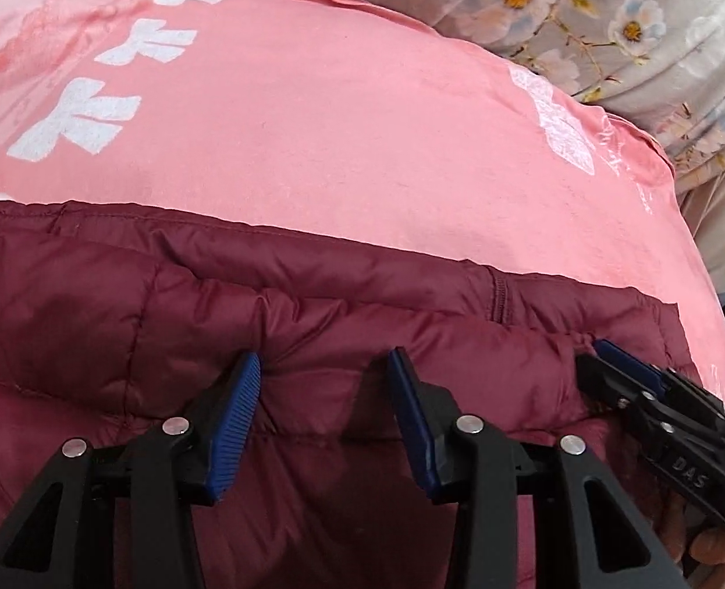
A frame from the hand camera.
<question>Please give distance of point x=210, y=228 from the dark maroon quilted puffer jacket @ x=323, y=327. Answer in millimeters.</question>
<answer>roughly 56 millimeters</answer>
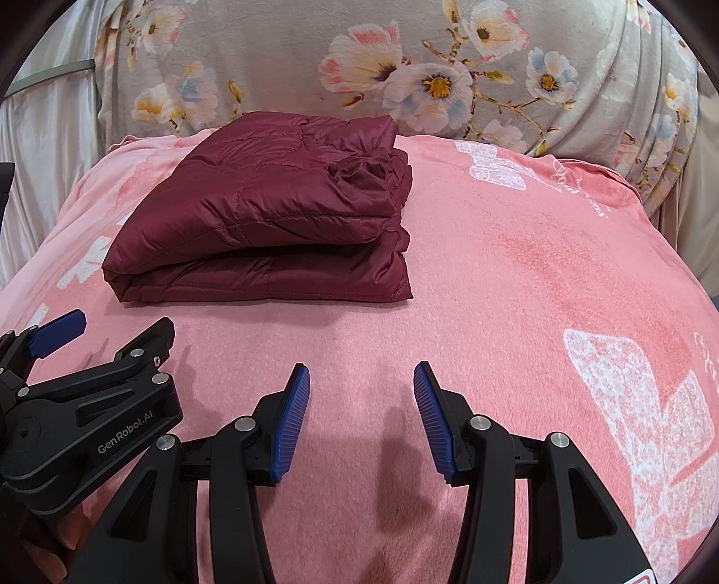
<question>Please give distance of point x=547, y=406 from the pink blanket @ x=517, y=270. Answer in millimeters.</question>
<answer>roughly 138 millimeters</answer>
